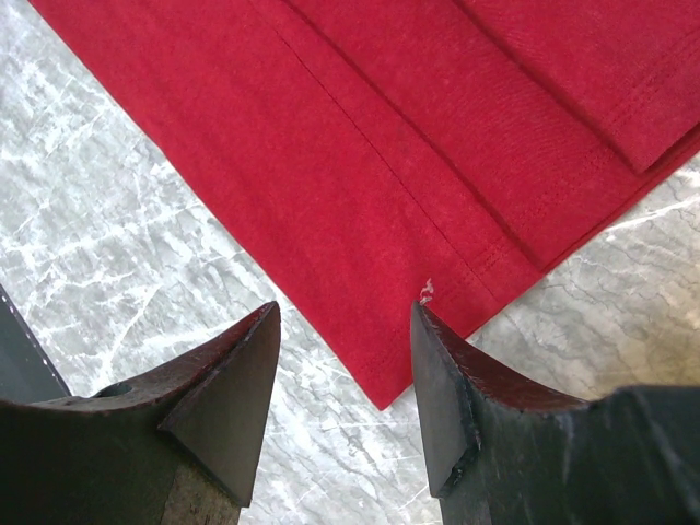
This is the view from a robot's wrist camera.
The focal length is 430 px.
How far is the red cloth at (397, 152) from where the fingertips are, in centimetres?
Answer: 9.3
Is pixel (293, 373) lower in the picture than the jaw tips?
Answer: yes
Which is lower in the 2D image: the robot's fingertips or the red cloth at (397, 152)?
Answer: the robot's fingertips
